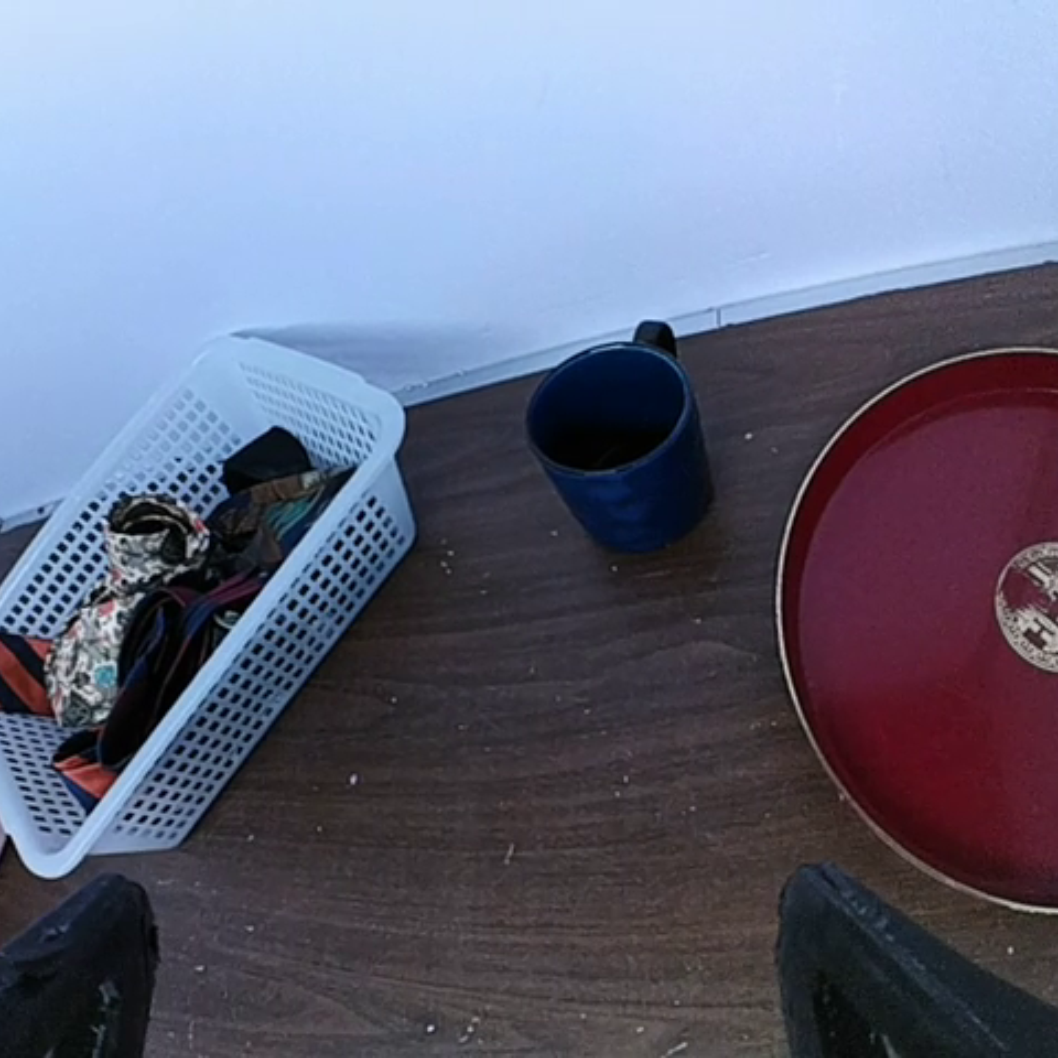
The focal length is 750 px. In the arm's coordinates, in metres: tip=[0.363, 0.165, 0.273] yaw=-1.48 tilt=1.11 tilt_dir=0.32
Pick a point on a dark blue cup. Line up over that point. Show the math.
Dark blue cup: at (611, 417)
Where the gripper would land: (710, 967)
Offset right in the picture ≈ 0.002 m
Offset up in the picture ≈ 0.290 m
Picture right, in the arm's axes = (cos(yaw), sin(yaw)) = (cos(-1.48), sin(-1.48)) = (0.091, -0.996)
Picture up, in the arm's axes = (-sin(yaw), cos(yaw)) = (0.996, 0.091)
Move = offset right · picture right + offset up · picture up = 0.002 · (0.091, -0.996) + 0.290 · (0.996, 0.091) = (0.289, 0.024) m
New position = tip + move = (0.363, 0.165) + (0.289, 0.024) = (0.652, 0.189) m
Distance to move = √(0.289² + 0.024²) = 0.290 m
Lined up before the move (within 0.02 m)? 0.290 ≥ 0.02, so no
